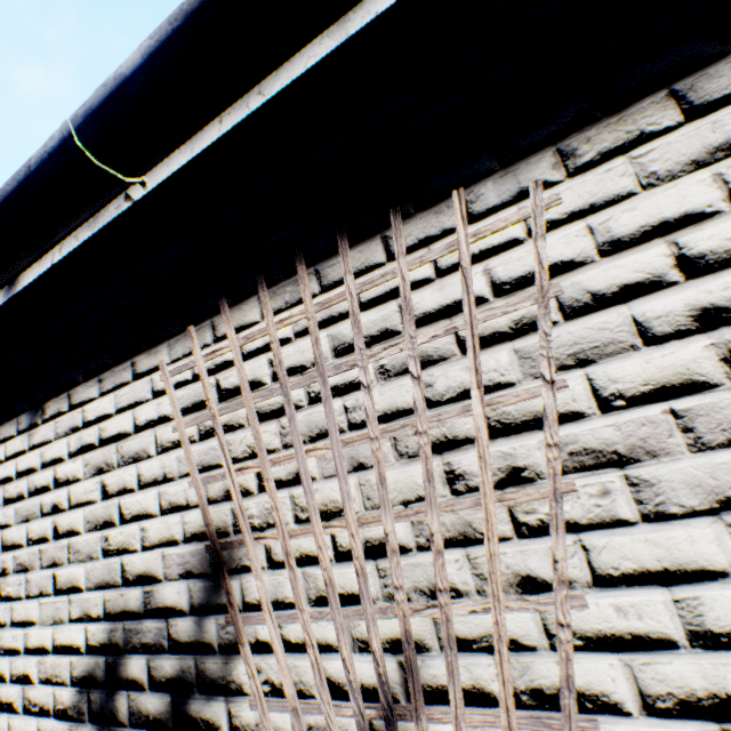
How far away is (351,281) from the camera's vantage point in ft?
3.79

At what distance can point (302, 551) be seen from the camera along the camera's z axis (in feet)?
3.69

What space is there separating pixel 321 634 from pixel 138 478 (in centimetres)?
98

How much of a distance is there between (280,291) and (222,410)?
48 cm

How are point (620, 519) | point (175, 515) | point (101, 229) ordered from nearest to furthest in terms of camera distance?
1. point (620, 519)
2. point (175, 515)
3. point (101, 229)

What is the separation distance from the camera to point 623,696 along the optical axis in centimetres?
75

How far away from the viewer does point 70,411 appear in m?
1.82

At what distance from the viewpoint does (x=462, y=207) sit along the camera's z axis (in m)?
1.02

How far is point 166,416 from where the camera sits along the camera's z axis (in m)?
1.50

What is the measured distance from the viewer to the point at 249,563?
121cm

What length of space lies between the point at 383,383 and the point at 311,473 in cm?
37

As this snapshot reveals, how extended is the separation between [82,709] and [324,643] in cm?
124

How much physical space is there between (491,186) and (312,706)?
154 cm

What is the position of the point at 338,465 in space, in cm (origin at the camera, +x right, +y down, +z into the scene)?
(-8, 30, 108)

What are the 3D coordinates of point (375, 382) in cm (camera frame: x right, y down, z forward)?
(3, 5, 110)

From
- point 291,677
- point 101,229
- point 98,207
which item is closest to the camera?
point 291,677

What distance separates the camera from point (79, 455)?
173cm

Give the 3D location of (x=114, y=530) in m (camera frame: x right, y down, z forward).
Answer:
(-1.05, 0.69, 1.54)

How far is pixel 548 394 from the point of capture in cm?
86

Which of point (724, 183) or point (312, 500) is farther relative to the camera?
point (312, 500)

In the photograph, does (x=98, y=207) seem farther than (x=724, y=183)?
Yes

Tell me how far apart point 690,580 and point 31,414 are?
2.78 meters

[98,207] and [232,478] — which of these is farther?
[98,207]
